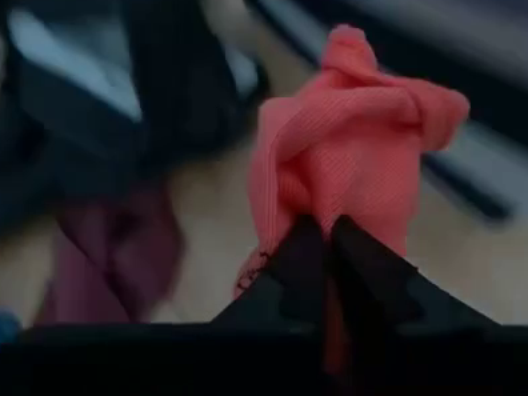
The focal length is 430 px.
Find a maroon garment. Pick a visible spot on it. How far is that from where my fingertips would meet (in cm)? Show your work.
Where the fingertips would meet: pixel (323, 231), depth ≈ 10.9 cm
Maroon garment: pixel (120, 242), depth ≈ 35.4 cm
Ahead = object depth - fingertip depth = 35.4 - 10.9 = 24.5 cm
Right of the fingertips ≈ -14.3 cm
Down from the fingertips ≈ 5.0 cm
Straight-line distance = √(ahead² + right² + down²) = √(24.5² + (-14.3)² + 5.0²) = 28.8 cm
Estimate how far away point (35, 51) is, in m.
0.349
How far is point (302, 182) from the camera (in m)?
0.106
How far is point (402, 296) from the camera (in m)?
0.065
